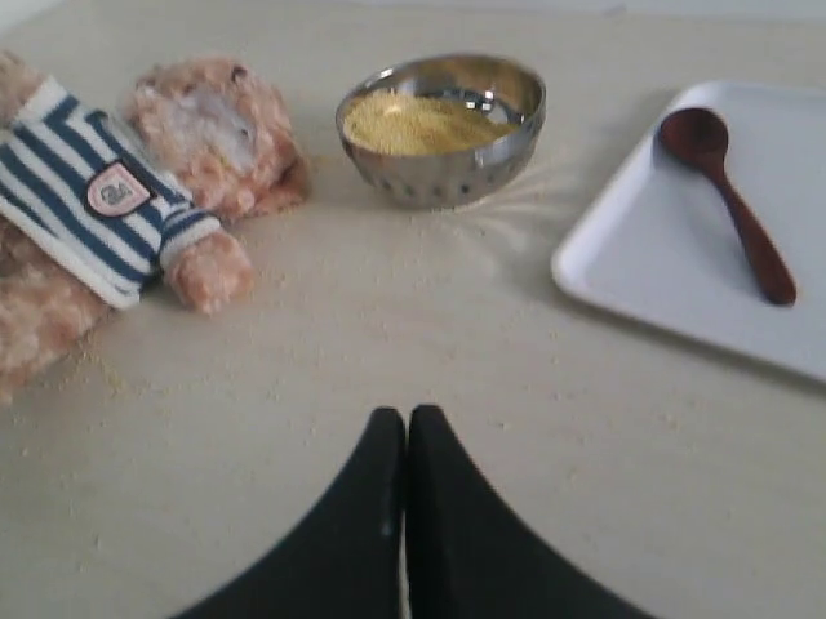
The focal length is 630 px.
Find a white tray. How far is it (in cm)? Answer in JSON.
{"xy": [652, 254], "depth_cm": 37.3}
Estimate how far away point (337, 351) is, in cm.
35.7
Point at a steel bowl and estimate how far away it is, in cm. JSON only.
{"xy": [494, 87], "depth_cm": 45.0}
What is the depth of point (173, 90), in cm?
41.1
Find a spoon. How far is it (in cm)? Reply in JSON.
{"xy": [692, 132], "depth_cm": 43.4}
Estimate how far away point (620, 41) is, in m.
0.587
